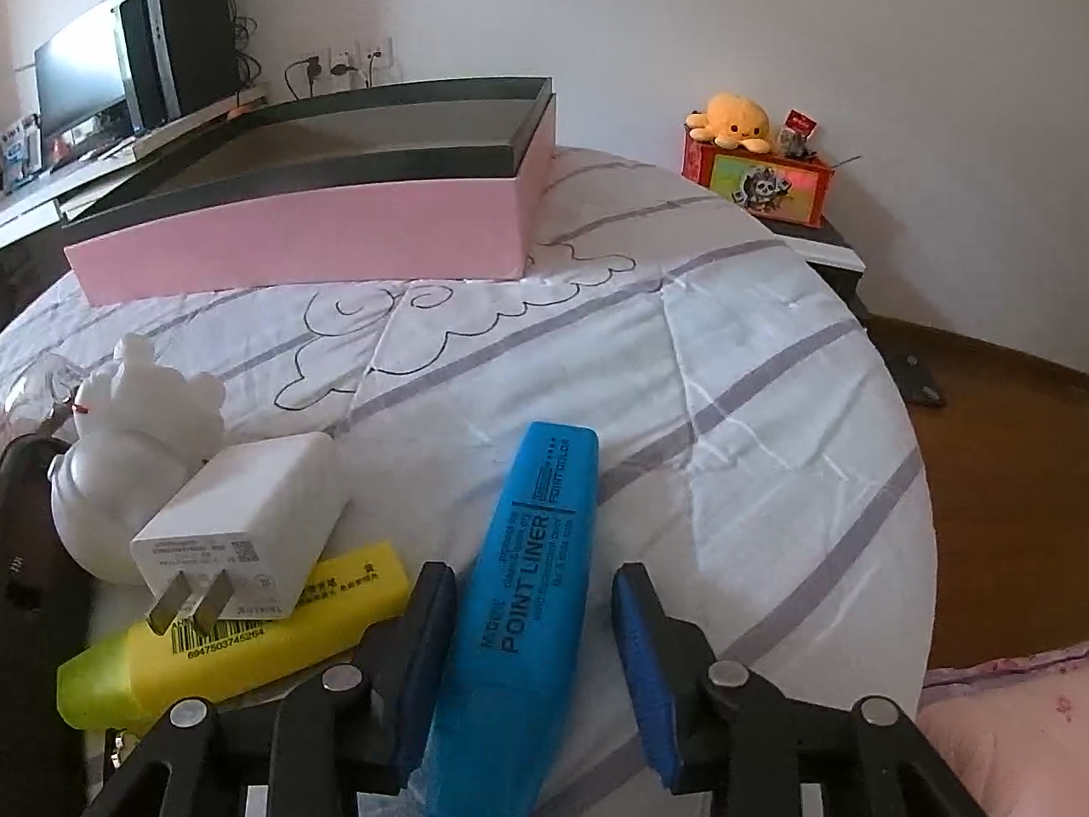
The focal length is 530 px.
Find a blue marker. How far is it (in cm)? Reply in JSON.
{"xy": [514, 651], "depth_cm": 9.3}
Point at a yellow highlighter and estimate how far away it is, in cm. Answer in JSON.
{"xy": [126, 682], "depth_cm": 8.4}
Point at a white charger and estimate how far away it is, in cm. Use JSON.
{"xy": [235, 543], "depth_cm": 9.0}
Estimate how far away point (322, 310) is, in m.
0.204
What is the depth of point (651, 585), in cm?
10.5
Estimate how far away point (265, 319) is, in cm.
20.2
